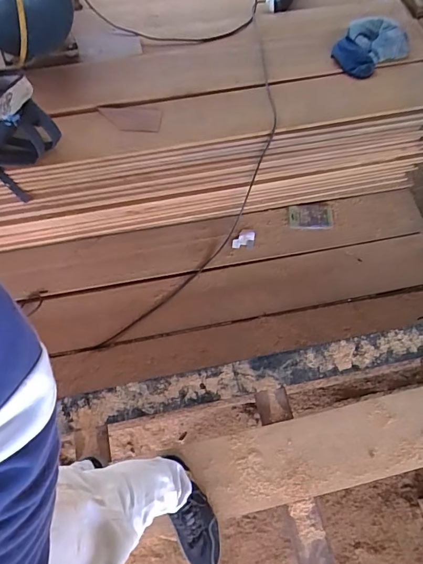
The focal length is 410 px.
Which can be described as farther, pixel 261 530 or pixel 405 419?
pixel 261 530

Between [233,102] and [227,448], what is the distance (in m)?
1.04

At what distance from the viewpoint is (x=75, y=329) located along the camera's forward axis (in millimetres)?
1314

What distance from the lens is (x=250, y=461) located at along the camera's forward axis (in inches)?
42.61

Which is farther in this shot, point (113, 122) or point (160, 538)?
point (160, 538)

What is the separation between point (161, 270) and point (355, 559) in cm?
154.0

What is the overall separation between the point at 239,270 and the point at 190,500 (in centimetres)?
74.3

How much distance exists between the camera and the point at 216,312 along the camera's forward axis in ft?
4.49

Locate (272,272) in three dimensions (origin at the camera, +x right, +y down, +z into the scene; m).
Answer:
(0.212, -0.034, 1.438)

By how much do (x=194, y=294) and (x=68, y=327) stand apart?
1.382ft

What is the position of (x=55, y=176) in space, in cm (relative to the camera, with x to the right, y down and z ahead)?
(-46.6, -31.5, 123.1)

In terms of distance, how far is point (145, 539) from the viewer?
1771mm

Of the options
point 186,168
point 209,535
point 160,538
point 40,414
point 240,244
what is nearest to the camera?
point 40,414

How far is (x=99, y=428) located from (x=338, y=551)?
136.7 cm

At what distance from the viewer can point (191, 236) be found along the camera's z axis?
147.1 cm

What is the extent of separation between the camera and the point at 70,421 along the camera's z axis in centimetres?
114.3

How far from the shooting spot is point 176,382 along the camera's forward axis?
1176 millimetres

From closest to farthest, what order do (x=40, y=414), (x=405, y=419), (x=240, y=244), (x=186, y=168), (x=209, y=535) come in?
(x=40, y=414)
(x=209, y=535)
(x=405, y=419)
(x=186, y=168)
(x=240, y=244)

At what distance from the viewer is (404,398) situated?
3.826 feet

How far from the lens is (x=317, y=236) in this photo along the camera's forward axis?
1.49 metres

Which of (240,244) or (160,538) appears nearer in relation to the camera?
(240,244)

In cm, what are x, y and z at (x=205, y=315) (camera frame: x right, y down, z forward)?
(-1.8, 11.2, 136.3)

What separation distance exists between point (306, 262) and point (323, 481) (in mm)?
702
